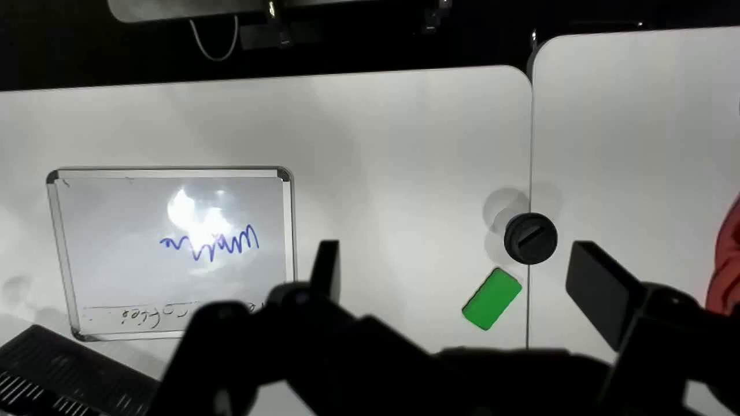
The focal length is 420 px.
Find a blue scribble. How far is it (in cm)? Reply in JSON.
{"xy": [219, 243], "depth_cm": 68.3}
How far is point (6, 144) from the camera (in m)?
0.619
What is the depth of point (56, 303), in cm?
67.7
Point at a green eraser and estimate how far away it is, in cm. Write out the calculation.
Pixel: (499, 289)
Endpoints: (472, 322), (510, 275)
Apparent span = √((510 − 472)² + (322 − 275)²) = 60 px
Physical span ≈ 10.5 cm
Distance = focal length × physical span ÷ apparent span = 420 × 10.5 ÷ 60 = 73.5 cm
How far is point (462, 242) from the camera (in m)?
0.726
